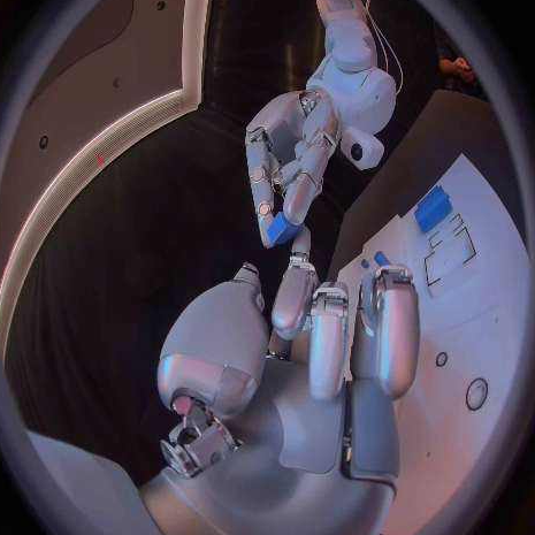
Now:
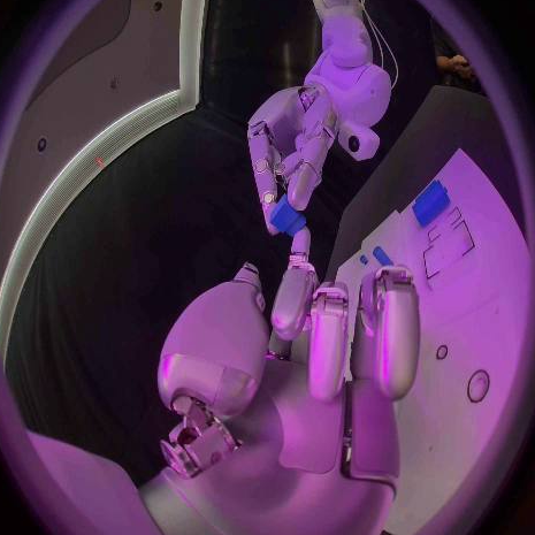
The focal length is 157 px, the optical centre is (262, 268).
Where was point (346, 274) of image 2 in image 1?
[347, 277]
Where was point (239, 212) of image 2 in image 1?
[241, 213]
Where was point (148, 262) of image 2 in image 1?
[149, 262]
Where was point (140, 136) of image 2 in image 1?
[143, 135]
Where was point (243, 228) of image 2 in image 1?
[244, 229]
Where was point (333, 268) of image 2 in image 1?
[334, 271]
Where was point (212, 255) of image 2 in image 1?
[213, 256]
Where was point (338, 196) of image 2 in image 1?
[340, 198]
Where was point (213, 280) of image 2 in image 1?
[213, 280]
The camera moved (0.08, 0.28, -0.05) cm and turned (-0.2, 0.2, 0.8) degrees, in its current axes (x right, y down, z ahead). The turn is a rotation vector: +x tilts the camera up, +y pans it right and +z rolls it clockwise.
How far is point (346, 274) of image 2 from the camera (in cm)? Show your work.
Same point in image 1: (347, 277)
Lens distortion: too large to triangulate
Depth ≈ 35.2 cm
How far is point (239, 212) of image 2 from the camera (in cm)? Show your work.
Same point in image 1: (241, 213)
Lens distortion: too large to triangulate
Depth ≈ 81.0 cm
